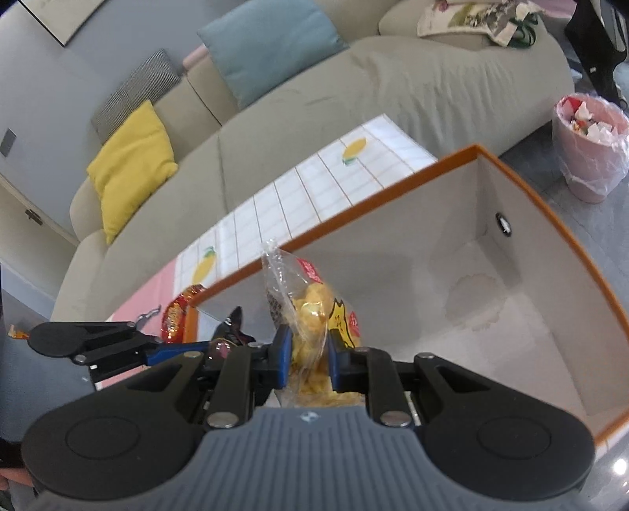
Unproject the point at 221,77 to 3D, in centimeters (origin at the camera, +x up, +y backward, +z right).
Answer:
(68.6, -87.7, -32.4)

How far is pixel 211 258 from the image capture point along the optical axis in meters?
0.502

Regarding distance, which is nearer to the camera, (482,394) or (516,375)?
(482,394)

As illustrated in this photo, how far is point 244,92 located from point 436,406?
1076mm

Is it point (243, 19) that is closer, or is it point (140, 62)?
point (243, 19)

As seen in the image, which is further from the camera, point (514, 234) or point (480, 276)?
point (480, 276)

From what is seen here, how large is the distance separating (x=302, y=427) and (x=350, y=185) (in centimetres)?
39.2

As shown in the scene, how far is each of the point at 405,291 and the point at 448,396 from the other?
22.2 cm

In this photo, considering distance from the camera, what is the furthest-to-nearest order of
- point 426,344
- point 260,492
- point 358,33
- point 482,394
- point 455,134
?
point 358,33 → point 455,134 → point 426,344 → point 482,394 → point 260,492

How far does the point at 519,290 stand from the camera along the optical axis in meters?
0.213

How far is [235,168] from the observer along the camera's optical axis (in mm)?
663

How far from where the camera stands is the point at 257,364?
9.4cm

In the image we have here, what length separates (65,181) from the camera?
3.780 feet

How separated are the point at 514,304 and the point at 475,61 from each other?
589 millimetres

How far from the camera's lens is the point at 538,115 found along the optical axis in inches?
19.83

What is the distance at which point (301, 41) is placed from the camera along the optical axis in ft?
2.536

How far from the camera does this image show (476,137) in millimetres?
544

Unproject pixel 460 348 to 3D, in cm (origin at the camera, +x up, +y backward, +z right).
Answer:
(-7.1, -22.2, 12.8)

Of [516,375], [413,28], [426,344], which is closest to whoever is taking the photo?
[516,375]

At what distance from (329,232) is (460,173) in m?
0.113

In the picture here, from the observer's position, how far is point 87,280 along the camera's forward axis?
939mm

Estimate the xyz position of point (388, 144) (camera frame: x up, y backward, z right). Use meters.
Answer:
(0.191, -0.423, 0.122)

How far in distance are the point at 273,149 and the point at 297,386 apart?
1.865ft
